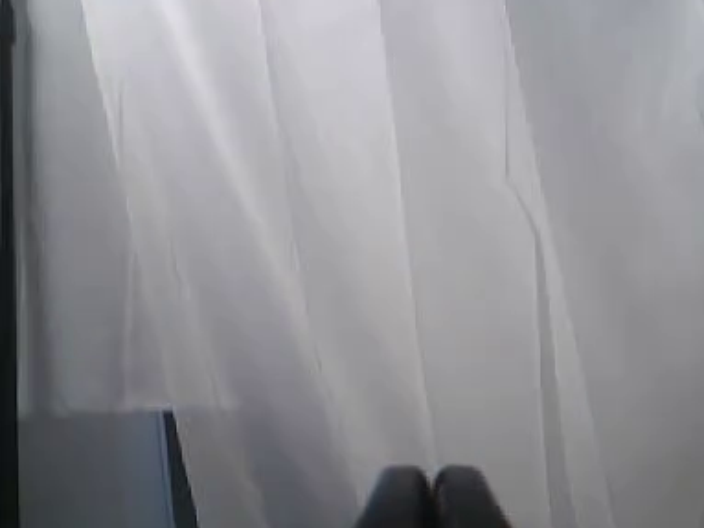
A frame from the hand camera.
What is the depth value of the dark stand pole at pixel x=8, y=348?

Around 90.6 cm

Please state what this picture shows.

The picture shows pale, translucent-looking sheeting hanging in loose folds, with the dark tips of a gripper visible at the bottom edge.

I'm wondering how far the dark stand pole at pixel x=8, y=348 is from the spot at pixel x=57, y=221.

Around 15.7 cm

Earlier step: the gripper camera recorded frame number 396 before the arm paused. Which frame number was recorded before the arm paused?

The recorded frame number was 396.

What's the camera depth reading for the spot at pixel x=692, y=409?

Around 80.6 cm

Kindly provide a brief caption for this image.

Gripper tips before draped white sheeting

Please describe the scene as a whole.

Whitish sheeting with long, slanting folds fills most of the view and appears brighter towards the top. A dark vertical strip runs along the left edge, and a pale bluish-grey surface with a dark edge is visible at the lower left. Two dark, rounded gripper tips rise from the bottom of the frame.

